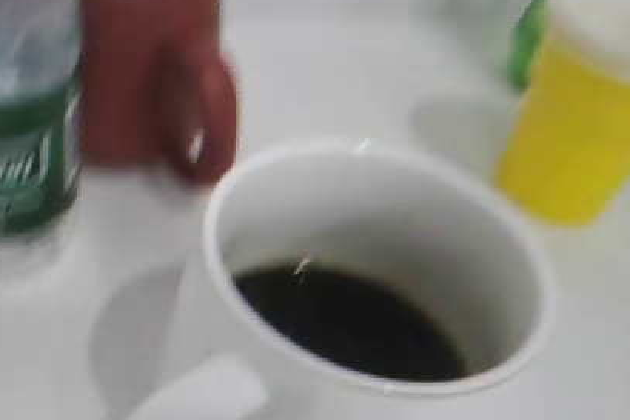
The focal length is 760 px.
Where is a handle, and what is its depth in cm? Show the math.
Pixel: (196, 88)
Edges: (191, 43), (204, 184)
Size in pixels = sqrt((204 - 191)^2 + (184 - 43)^2) = 142 px
Physical size ≈ 4.9 cm
Depth = focal length * physical size / size in pixels = 760 * 4.9 / 142 = 26.2 cm
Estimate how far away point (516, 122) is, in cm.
32.3
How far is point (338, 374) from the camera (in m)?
0.148
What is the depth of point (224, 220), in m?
0.183
